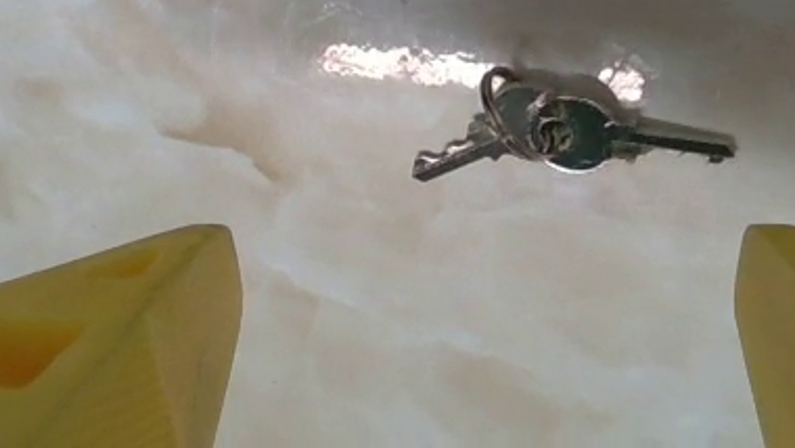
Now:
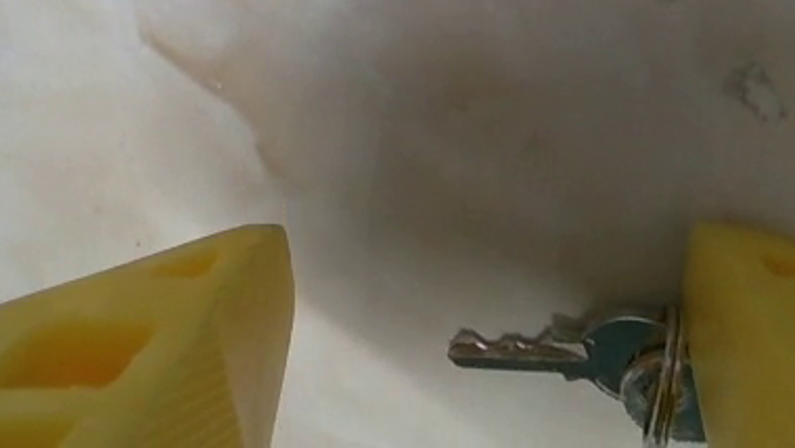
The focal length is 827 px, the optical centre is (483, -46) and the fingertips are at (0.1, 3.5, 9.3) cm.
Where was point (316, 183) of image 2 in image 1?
[300, 167]
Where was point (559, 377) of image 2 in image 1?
[488, 160]
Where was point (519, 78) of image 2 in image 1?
[355, 29]
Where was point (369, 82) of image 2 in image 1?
[285, 83]
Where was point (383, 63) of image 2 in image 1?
[282, 66]
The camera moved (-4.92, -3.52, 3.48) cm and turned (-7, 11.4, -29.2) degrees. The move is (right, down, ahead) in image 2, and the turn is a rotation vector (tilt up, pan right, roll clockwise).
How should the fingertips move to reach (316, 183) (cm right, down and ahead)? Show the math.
Same point in image 1: (300, 167)
Lens distortion: small
With the camera's turn undone = (300, 167) rotated by (7, -11.4, 29.2) degrees = (66, -87)
Disparity in y = -87 − 183 = -270 px
Pixels from centre = -87 − (-46) = -41 px
Depth = (focal length × move down − pixels from centre × move ahead) ÷ disparity = (827 × (-3.52) − (-41) × 3.48) ÷ (-270) = (-2911.04 − (-142.68)) ÷ (-270) = -2768.36 ÷ (-270) = 10.3 cm
Right of the camera = (x − centre x) × depth ÷ focal length = (316 − 483) × 10.3 ÷ 827 = -2.1 cm
Down from the camera = (y − centre y) × depth ÷ focal length = (183 − (-46)) × 10.3 ÷ 827 = 2.9 cm
Offset = (right, down, depth) − fingertips = (-2.1, 2.9, 10.3) − (0.1, 3.5, 9.3) = (-2.2, -0.6, 1.0) cm
Would the fingertips close on that exact spot? maybe
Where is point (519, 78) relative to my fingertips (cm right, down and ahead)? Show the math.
Same point in image 1: (355, 29)
Lens distortion: small
With the camera's turn undone = (355, 29) rotated by (7, -11.4, 29.2) degrees = (190, -186)
Disparity in x = 190 − 519 = -329 px
Pixels from centre = 190 − 483 = -293 px
Depth = (focal length × move right − pixels from centre × move ahead) ÷ disparity = (827 × (-4.92) − (-293) × 3.48) ÷ (-329) = (-4068.84 − (-1019.64)) ÷ (-329) = -3049.2 ÷ (-329) = 9.3 cm
Right of the camera = (x − centre x) × depth ÷ focal length = (519 − 483) × 9.3 ÷ 827 = 0.4 cm
Down from the camera = (y − centre y) × depth ÷ focal length = (78 − (-46)) × 9.3 ÷ 827 = 1.4 cm
Offset = (right, down, depth) − fingertips = (0.4, 1.4, 9.3) − (0.1, 3.5, 9.3) = (0.3, -2.1, 0.0) cm
Would the fingertips close on that exact spot? no
